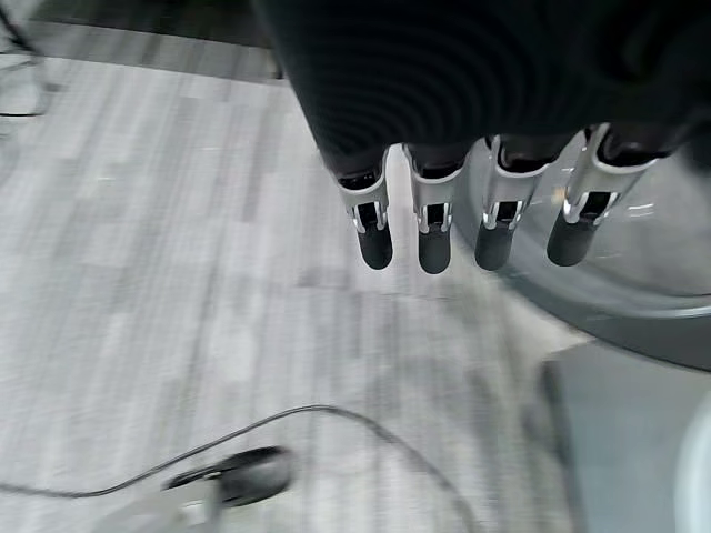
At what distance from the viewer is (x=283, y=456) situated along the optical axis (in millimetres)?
518

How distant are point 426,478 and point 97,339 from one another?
57.0 centimetres

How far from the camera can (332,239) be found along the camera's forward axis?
69.2cm

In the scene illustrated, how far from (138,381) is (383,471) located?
1.353ft

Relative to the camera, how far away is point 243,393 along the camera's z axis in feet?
1.860

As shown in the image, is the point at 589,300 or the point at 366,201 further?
the point at 589,300

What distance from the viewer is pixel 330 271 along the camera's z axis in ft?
2.189

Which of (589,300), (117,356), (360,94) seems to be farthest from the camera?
(117,356)

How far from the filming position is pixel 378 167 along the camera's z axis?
0.095m

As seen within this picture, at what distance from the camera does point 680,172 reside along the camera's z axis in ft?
0.698

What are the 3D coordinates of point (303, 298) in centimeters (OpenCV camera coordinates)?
(-11.1, 2.0, 63.5)

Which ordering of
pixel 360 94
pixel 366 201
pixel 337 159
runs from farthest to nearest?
1. pixel 366 201
2. pixel 337 159
3. pixel 360 94

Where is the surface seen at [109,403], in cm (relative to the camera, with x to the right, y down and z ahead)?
(-39.0, 17.8, 53.2)

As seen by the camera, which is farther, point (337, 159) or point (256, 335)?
point (256, 335)

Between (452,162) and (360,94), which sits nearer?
(360,94)

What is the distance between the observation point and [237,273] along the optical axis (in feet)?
2.064

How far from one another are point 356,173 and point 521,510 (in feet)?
2.106

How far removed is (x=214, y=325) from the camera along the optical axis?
59.4 cm

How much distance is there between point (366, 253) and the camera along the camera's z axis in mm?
157

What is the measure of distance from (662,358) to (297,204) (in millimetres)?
629

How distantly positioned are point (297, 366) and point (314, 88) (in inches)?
22.47

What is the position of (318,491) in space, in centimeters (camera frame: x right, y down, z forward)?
(-6.9, 30.6, 52.2)

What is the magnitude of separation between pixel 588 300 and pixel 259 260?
21.60 inches
